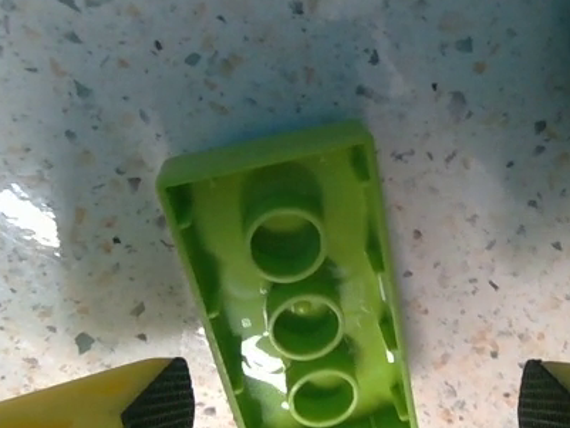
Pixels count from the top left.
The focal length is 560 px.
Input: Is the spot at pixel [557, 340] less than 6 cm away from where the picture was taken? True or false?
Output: false
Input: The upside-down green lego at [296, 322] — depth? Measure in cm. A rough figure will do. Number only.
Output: 10
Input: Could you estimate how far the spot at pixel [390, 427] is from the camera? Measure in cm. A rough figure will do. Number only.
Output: 11
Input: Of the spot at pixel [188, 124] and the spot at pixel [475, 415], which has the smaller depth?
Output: spot at pixel [188, 124]
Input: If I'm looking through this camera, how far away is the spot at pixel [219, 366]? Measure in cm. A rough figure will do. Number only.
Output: 9
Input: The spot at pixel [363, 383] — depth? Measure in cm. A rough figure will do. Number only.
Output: 11
